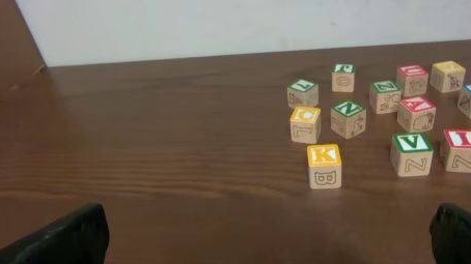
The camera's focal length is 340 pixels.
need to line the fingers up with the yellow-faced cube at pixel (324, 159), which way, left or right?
right
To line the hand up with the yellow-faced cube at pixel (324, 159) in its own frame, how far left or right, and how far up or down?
right: 2.1 in, down: 4.4 in
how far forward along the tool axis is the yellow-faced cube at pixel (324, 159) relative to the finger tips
approx. 7.4 in
